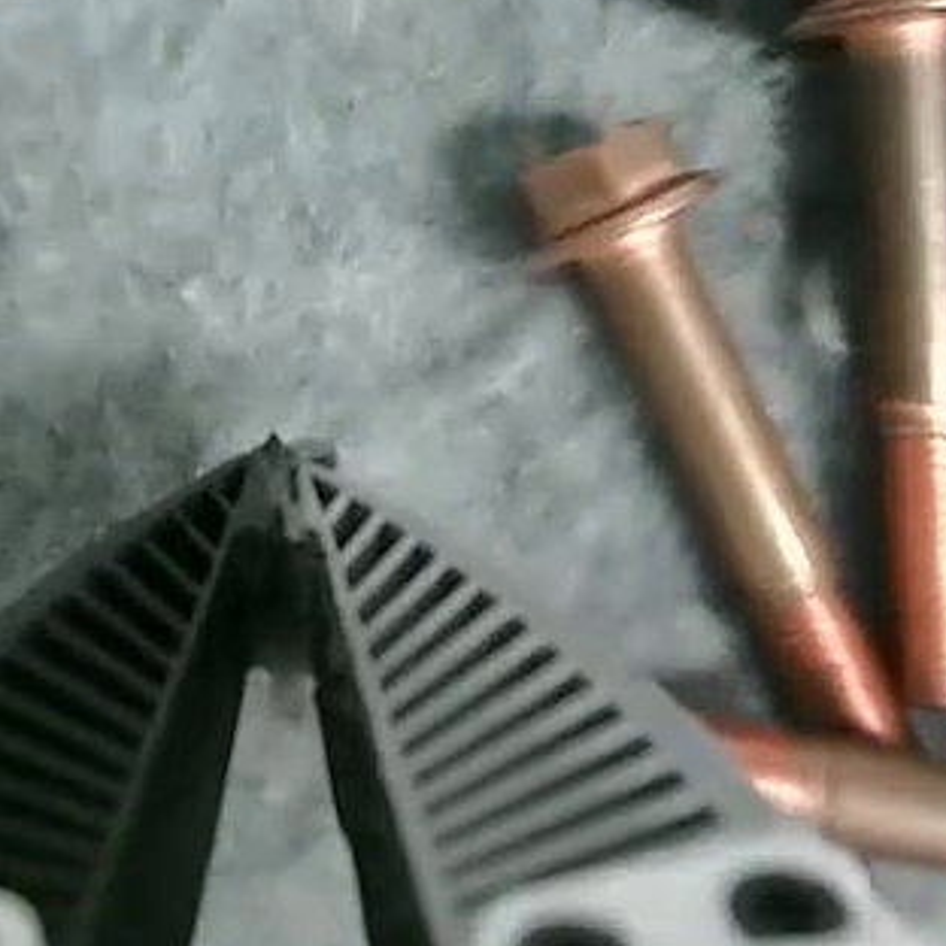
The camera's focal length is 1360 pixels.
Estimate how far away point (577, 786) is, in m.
0.09
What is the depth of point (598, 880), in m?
0.07
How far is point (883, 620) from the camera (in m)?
0.13
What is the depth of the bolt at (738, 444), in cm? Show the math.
Real span ≈ 6.2 cm
Opposite edges: (589, 146), (886, 740)
Apparent span = √((886 − 589)² + (740 − 146)²) = 664 px
Depth = focal length × real span ÷ apparent span = 1360 × 6.2 ÷ 664 = 12.7 cm
